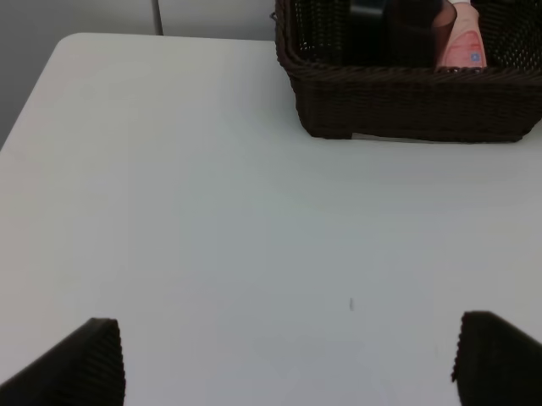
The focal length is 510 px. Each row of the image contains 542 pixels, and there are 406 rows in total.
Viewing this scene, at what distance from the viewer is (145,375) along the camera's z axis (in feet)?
1.235

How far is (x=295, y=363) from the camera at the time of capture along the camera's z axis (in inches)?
15.21

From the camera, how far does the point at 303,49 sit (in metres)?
0.602

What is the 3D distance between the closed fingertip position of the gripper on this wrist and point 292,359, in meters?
0.278

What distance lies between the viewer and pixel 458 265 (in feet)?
1.462

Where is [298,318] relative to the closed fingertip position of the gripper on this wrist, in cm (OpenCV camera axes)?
(1.5, 5.9, 28.5)

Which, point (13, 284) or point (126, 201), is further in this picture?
point (126, 201)

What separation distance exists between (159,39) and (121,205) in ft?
0.879

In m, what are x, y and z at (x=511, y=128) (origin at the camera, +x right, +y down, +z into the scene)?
(0.236, -0.077, 0.517)

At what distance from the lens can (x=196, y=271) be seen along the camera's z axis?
17.07 inches

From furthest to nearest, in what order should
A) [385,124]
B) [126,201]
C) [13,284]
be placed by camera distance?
[385,124] > [126,201] > [13,284]

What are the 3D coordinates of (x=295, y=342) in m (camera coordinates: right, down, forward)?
(0.015, 0.105, 0.397)

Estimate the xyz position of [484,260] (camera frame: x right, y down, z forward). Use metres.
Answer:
(0.182, 0.048, 0.450)

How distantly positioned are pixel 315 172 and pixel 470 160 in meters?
0.161

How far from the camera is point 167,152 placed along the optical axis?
1.712 feet

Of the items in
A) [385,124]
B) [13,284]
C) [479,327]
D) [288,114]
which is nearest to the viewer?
[479,327]

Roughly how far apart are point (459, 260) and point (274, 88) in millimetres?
283

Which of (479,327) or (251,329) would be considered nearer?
(479,327)

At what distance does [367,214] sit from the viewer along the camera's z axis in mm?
479

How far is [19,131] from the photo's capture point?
533 mm

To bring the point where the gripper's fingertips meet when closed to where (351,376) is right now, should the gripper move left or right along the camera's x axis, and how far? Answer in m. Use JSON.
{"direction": "right", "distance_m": 0.053}

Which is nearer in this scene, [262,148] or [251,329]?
[251,329]

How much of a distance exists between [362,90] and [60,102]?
1.070 ft

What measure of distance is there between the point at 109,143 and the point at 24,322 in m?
0.201

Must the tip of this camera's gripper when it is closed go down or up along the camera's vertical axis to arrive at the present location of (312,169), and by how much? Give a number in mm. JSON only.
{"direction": "up", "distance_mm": 67}

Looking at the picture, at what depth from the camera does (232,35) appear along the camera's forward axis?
67.4 cm

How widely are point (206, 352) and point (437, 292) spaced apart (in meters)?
0.195
